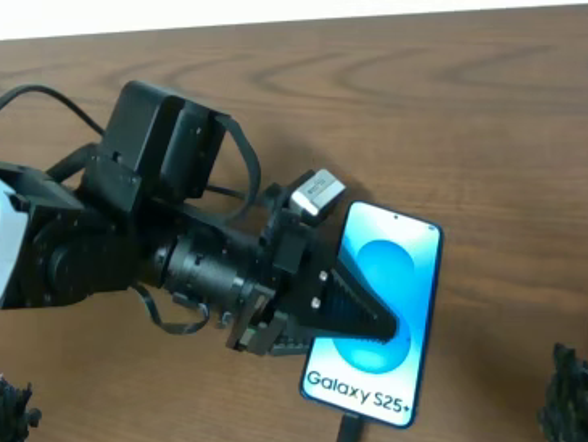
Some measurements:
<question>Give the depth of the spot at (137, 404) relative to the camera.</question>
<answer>37.6 centimetres.</answer>
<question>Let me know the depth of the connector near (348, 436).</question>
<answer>33.4 centimetres.</answer>
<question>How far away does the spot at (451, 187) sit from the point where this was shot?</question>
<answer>43.6 centimetres.</answer>
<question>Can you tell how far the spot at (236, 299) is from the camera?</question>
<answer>31.1 centimetres.</answer>
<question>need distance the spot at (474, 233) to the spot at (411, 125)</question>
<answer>12.9 centimetres.</answer>
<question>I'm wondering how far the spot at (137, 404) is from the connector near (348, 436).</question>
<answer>15.6 centimetres.</answer>
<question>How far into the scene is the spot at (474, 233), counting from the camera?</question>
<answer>40.7 centimetres.</answer>
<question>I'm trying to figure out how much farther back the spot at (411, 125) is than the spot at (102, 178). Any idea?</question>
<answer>21.3 centimetres.</answer>
